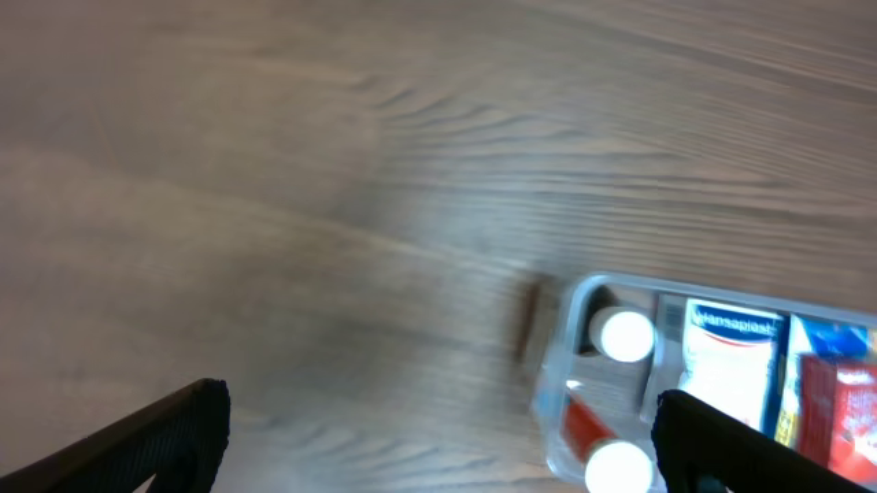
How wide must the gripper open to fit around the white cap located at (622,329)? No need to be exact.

~4 cm

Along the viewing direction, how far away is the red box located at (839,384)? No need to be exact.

~32 cm

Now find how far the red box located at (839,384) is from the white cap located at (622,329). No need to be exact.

~20 cm

